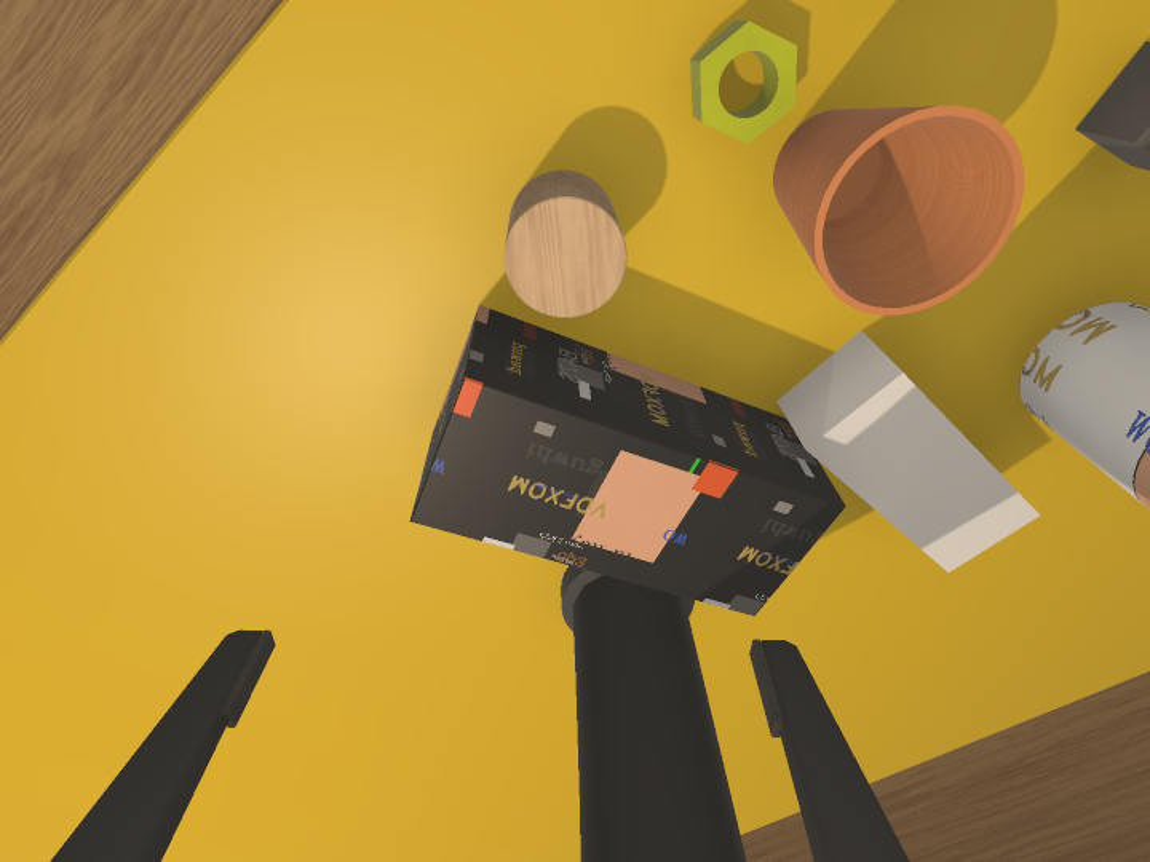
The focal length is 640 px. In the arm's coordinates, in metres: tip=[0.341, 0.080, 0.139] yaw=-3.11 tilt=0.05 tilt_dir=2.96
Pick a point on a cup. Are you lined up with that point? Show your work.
Cup: at (900, 200)
Spot straight below the gripper: (529, 278)
Gap right in the picture: about 0.163 m
Gap up in the picture: about 0.026 m
Picture right, in the arm's axes = (cos(yaw), sin(yaw)) = (cos(-3.11), sin(-3.11)) = (-1.000, -0.032)
Picture up, in the arm's axes = (-sin(yaw), cos(yaw)) = (0.032, -1.000)
Move = gap right * picture right + gap up * picture up = 0.163 * (-1.000, -0.032) + 0.026 * (0.032, -1.000) = (-0.162, -0.031) m
Goal = tip + move = (0.341, 0.080) + (-0.162, -0.031) = (0.179, 0.049) m
Length of the move = sqrt((-0.162)^2 + (-0.031)^2) = 0.165 m
Lined up (within 0.02 m)? 0.165 >= 0.02, so no
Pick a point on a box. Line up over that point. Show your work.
Box: at (618, 470)
Spot straight below the gripper: (529, 278)
Gap right in the picture: about 0.038 m
Gap up in the picture: about -0.081 m
Picture right, in the arm's axes = (cos(yaw), sin(yaw)) = (cos(-3.11), sin(-3.11)) = (-1.000, -0.032)
Picture up, in the arm's axes = (-sin(yaw), cos(yaw)) = (0.032, -1.000)
Move = gap right * picture right + gap up * picture up = 0.038 * (-1.000, -0.032) + (-0.081) * (0.032, -1.000) = (-0.041, 0.080) m
Goal = tip + move = (0.341, 0.080) + (-0.041, 0.080) = (0.300, 0.160) m
Length of the move = sqrt((-0.041)^2 + 0.080^2) = 0.090 m
Lined up before the move (within 0.02 m)? 0.090 >= 0.02, so no
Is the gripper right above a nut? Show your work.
Nut: at (772, 88)
Spot straight below the gripper: (529, 278)
Gap right in the picture: about 0.101 m
Gap up in the picture: about 0.068 m
Picture right, in the arm's axes = (cos(yaw), sin(yaw)) = (cos(-3.11), sin(-3.11)) = (-1.000, -0.032)
Picture up, in the arm's axes = (-sin(yaw), cos(yaw)) = (0.032, -1.000)
Move = gap right * picture right + gap up * picture up = 0.101 * (-1.000, -0.032) + 0.068 * (0.032, -1.000) = (-0.099, -0.071) m
Goal = tip + move = (0.341, 0.080) + (-0.099, -0.071) = (0.242, 0.009) m
Length of the move = sqrt((-0.099)^2 + (-0.071)^2) = 0.122 m
Lined up (within 0.02 m)? 0.122 >= 0.02, so no
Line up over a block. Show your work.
Block: at (903, 455)
Spot straight below the gripper: (529, 278)
Gap right in the picture: about 0.190 m
Gap up in the picture: about -0.097 m
Picture right, in the arm's axes = (cos(yaw), sin(yaw)) = (cos(-3.11), sin(-3.11)) = (-1.000, -0.032)
Picture up, in the arm's axes = (-sin(yaw), cos(yaw)) = (0.032, -1.000)
Move = gap right * picture right + gap up * picture up = 0.190 * (-1.000, -0.032) + (-0.097) * (0.032, -1.000) = (-0.193, 0.091) m
Goal = tip + move = (0.341, 0.080) + (-0.193, 0.091) = (0.148, 0.171) m
Length of the move = sqrt((-0.193)^2 + 0.091^2) = 0.213 m
Lined up before the move (within 0.02 m)? 0.213 >= 0.02, so no
